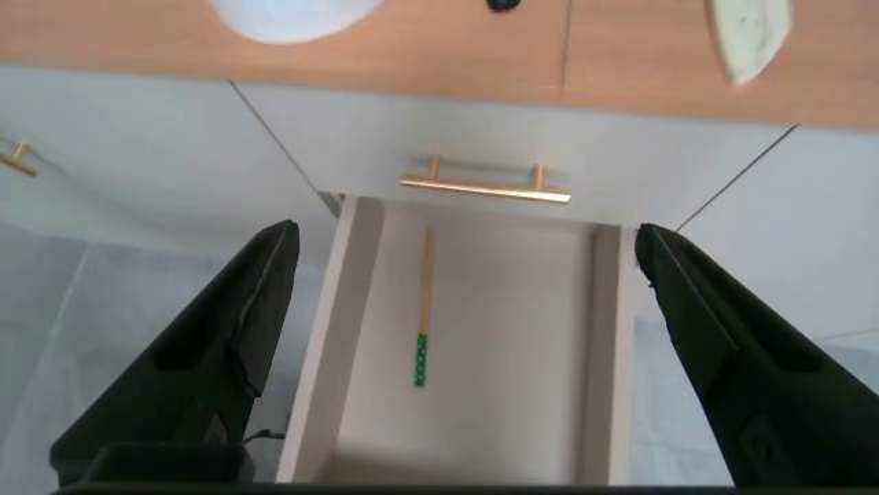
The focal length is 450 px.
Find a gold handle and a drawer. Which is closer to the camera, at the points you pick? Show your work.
Gold handle: pixel (539, 193), depth ≈ 37.6 cm
Drawer: pixel (514, 418), depth ≈ 59.6 cm
Compare the depths: 37.6 < 59.6
Closer to the camera: gold handle
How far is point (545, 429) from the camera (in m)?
0.587
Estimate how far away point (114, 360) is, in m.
1.069
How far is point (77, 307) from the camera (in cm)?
111.4
